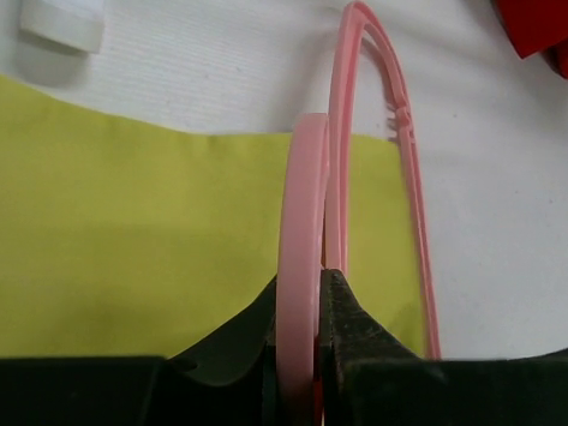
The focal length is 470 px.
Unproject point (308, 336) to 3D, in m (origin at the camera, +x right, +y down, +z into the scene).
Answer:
(0.004, 0.023, 0.086)

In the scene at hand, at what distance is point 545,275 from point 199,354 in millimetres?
353

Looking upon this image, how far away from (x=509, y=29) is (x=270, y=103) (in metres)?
0.30

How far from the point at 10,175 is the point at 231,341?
0.449 ft

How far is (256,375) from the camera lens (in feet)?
0.22

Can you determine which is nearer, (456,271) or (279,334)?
(279,334)

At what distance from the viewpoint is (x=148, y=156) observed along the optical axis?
215 mm

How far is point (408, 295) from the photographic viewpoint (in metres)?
0.27

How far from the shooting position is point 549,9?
0.40 meters

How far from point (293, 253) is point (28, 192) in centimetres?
13.7

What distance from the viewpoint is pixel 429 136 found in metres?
0.33

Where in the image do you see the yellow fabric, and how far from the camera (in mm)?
[120, 243], 190 mm

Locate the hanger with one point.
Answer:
[336,147]

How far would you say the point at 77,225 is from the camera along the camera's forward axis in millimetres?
185

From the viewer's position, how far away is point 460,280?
304 mm

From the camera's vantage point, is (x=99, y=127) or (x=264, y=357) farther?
(x=99, y=127)

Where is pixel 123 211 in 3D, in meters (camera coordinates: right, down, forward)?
(-0.064, 0.000, 0.196)

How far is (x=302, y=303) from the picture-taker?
86 mm

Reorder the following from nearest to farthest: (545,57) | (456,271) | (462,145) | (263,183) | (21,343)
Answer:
(21,343) < (263,183) < (456,271) < (462,145) < (545,57)
